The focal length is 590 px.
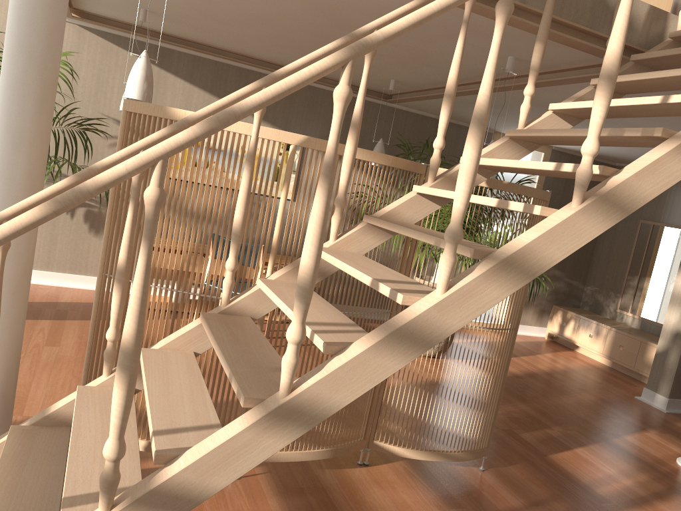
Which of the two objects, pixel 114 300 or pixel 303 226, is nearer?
pixel 114 300

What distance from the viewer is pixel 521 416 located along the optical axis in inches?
177

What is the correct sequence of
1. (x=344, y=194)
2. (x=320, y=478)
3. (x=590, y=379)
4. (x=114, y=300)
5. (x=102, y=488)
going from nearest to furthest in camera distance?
(x=102, y=488) < (x=114, y=300) < (x=344, y=194) < (x=320, y=478) < (x=590, y=379)

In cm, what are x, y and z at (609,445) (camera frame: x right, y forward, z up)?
(194, 426, -137)

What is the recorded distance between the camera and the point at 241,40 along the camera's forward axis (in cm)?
505

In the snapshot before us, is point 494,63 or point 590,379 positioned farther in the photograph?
point 590,379

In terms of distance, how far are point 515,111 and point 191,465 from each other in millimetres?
4674

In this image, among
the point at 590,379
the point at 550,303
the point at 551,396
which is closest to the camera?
the point at 551,396

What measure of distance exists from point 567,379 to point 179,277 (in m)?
4.54

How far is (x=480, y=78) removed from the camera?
4659 mm

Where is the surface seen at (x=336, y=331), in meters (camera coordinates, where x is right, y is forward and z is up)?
(-0.01, 1.86, -0.24)

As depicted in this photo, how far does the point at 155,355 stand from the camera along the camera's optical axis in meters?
2.30

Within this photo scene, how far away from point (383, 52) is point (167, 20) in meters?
1.84

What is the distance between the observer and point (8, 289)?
7.83ft

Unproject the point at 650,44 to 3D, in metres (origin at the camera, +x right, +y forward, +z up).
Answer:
(1.66, 3.16, 1.13)

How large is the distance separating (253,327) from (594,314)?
6293 millimetres

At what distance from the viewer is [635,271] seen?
718 cm

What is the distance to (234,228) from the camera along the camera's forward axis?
241cm

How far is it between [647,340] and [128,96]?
5.75 m

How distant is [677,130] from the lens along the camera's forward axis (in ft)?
15.6

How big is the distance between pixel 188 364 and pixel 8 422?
3.05 feet

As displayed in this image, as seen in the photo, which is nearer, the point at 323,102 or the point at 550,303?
the point at 323,102

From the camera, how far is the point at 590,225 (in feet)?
6.10
